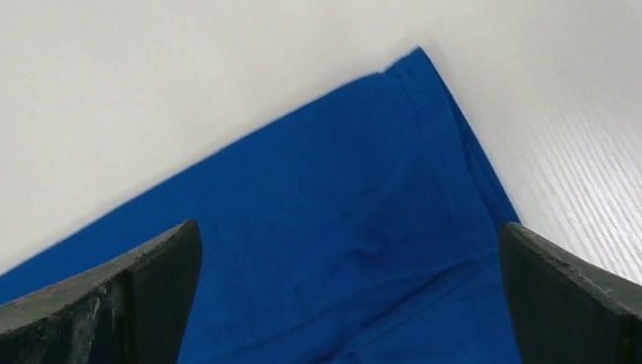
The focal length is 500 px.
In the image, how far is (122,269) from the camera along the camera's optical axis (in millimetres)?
105

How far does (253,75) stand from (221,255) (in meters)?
0.11

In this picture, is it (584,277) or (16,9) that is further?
(16,9)

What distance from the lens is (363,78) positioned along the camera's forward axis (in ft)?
0.93

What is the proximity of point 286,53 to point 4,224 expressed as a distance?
237mm

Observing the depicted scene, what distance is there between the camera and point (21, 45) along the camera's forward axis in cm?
37.0

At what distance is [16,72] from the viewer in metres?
0.37

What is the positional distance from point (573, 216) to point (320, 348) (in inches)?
6.12

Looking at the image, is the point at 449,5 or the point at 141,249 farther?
the point at 449,5

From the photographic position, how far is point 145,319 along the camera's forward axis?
11.2 cm

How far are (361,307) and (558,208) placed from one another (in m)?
0.12

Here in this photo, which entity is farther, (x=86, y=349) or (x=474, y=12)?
(x=474, y=12)

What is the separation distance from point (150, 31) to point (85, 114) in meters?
0.07

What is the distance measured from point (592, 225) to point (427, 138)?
0.10 metres

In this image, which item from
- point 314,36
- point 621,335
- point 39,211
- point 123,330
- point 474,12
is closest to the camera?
point 621,335

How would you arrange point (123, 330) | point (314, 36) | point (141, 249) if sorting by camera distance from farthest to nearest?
point (314, 36), point (141, 249), point (123, 330)

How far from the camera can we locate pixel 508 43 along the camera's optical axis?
257 mm

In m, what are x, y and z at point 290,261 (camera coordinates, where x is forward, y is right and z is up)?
(0.293, -0.017, -0.046)

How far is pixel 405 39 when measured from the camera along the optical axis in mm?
276

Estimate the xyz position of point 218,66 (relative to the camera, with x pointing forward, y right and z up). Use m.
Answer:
(0.315, -0.064, 0.073)

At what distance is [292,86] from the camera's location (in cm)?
29.8

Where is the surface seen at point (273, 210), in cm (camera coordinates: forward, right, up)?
(29.9, -2.8, -1.7)

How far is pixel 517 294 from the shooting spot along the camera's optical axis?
128 mm
